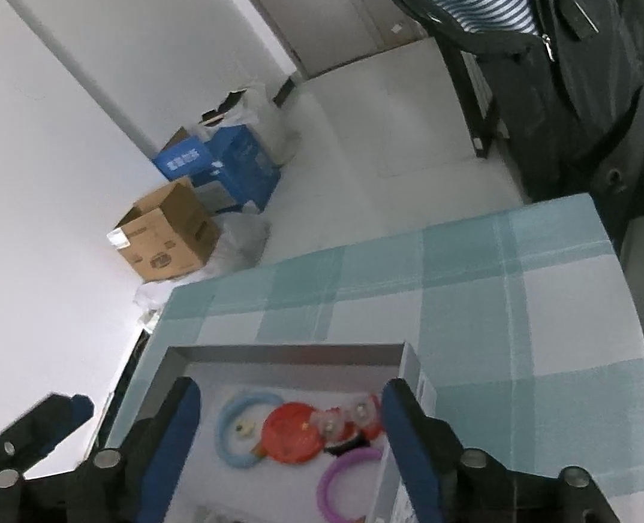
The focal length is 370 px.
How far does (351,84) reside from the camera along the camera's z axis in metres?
1.89

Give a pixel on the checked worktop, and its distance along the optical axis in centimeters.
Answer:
(522, 327), 19.9 centimeters

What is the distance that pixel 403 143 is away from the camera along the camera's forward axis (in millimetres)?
1213

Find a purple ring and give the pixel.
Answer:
[342,489]

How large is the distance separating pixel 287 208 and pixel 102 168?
658mm

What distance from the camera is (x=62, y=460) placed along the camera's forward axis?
753mm

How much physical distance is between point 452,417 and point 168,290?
98.9 cm

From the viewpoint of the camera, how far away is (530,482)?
0.214ft

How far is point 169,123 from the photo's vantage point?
1.37 metres

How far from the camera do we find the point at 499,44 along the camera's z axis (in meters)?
0.23

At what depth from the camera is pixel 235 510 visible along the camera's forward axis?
0.20m

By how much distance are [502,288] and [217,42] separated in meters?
2.03

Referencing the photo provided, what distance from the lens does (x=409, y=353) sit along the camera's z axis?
0.528ft

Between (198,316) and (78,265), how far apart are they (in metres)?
0.83

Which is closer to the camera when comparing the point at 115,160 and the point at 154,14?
the point at 115,160

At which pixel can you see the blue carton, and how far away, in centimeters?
(222,163), 119.7 centimeters

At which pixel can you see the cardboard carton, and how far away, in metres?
(162, 238), 0.958 metres

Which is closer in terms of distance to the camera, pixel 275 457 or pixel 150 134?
pixel 275 457

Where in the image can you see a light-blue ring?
(237, 432)

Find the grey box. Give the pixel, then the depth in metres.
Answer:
(288, 354), 0.206 metres

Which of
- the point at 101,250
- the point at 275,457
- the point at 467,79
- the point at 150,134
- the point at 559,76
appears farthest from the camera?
the point at 150,134

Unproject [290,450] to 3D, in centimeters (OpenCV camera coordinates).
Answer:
(-1.8, 11.7, 20.8)

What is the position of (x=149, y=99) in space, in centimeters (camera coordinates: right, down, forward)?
(-68.1, -67.2, 128.4)
